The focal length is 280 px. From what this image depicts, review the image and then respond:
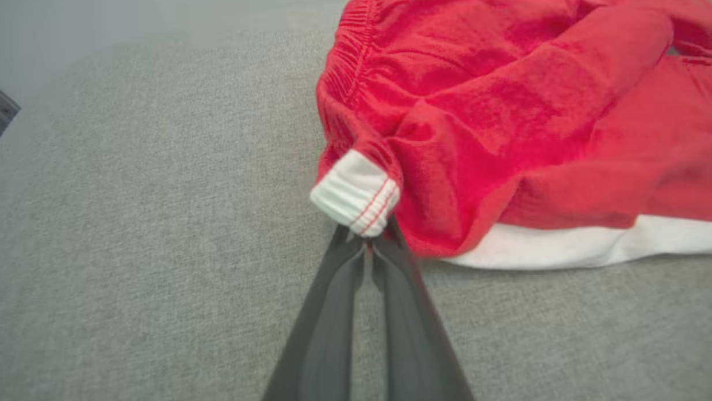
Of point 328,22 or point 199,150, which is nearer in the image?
point 199,150

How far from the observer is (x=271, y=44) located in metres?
0.224

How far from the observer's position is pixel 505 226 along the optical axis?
5.04 inches

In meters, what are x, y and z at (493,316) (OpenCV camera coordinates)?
(0.056, 0.047, 0.115)

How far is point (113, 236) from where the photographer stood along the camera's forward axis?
0.458ft

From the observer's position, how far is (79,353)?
0.113 m

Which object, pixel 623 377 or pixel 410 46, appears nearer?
pixel 623 377

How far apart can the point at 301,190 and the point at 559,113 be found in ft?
0.447

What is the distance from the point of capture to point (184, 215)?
143mm

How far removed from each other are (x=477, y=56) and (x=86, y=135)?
0.825ft

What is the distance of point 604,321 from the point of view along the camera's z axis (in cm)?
11.3

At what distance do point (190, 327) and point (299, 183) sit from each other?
7.9cm

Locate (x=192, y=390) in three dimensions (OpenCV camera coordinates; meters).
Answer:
(-0.061, 0.071, 0.106)

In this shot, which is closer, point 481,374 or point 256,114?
point 481,374

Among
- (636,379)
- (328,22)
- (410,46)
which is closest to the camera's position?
(636,379)

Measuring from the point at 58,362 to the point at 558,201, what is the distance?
22.2 centimetres

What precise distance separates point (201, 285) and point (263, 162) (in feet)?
0.226

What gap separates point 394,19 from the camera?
0.549ft

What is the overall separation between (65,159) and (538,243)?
0.271m

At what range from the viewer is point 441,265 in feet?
0.412

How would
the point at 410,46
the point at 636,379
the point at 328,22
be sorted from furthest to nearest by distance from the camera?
the point at 328,22 > the point at 410,46 > the point at 636,379

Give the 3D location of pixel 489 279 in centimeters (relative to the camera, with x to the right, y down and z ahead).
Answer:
(5.8, 3.4, 12.2)

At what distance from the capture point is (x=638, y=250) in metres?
0.123
